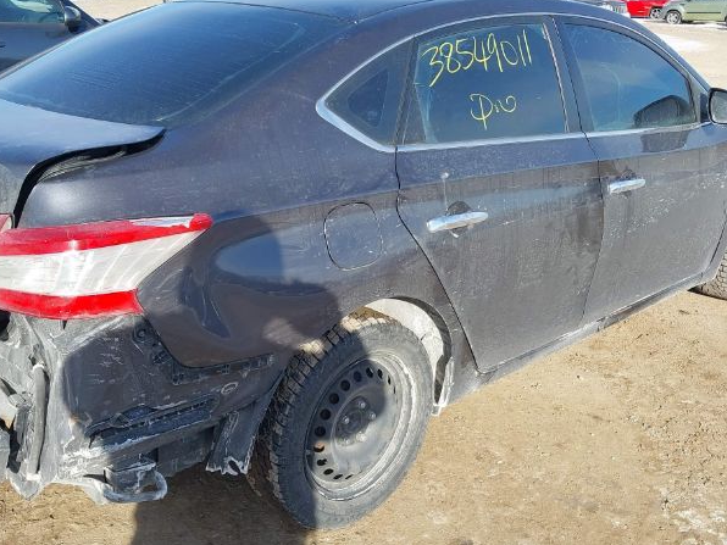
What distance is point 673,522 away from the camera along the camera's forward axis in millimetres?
3090

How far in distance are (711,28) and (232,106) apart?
104ft

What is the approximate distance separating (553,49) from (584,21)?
1.00 ft

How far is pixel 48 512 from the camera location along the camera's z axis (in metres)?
2.94

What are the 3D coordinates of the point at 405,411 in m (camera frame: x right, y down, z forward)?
(0.15, 0.50, 3.02)

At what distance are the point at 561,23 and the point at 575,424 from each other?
171 centimetres

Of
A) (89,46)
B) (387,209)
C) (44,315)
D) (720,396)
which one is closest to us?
(44,315)

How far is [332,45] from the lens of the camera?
2.66 meters

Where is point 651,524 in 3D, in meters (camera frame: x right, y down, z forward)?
(1.04, 0.91, 3.07)

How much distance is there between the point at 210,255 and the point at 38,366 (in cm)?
55

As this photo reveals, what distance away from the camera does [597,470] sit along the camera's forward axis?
11.1 ft

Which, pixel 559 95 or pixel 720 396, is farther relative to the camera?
pixel 720 396

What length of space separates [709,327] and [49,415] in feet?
12.3

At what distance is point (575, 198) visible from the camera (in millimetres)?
3231

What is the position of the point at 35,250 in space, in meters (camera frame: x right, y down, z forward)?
(-0.84, -0.06, 2.08)

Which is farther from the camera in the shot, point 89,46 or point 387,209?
point 89,46

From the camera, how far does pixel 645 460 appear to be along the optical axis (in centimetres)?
346

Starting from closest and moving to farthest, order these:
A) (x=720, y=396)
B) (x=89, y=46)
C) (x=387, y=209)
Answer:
(x=387, y=209) → (x=89, y=46) → (x=720, y=396)

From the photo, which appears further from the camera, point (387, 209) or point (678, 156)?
point (678, 156)

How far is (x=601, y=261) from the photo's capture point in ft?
11.4

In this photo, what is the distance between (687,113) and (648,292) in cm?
86

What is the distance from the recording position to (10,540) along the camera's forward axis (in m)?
2.78

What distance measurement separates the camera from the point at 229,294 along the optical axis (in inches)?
90.2
